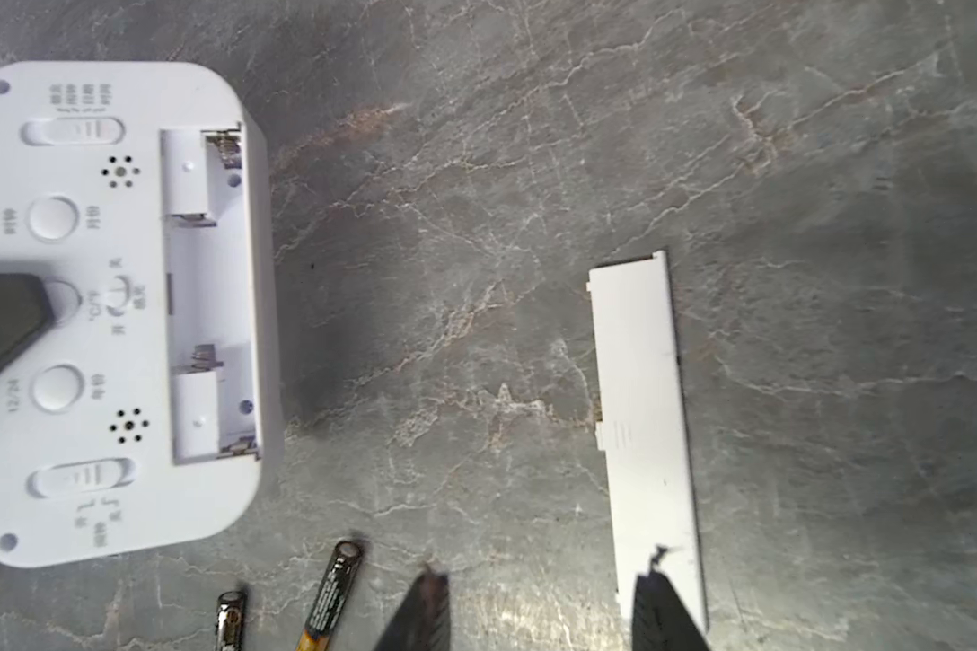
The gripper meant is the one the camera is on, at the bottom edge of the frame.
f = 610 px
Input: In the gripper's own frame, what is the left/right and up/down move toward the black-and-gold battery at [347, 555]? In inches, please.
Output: left by 2.8 inches, down by 3.9 inches
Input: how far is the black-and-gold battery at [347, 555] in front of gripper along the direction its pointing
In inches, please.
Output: 3.6 inches
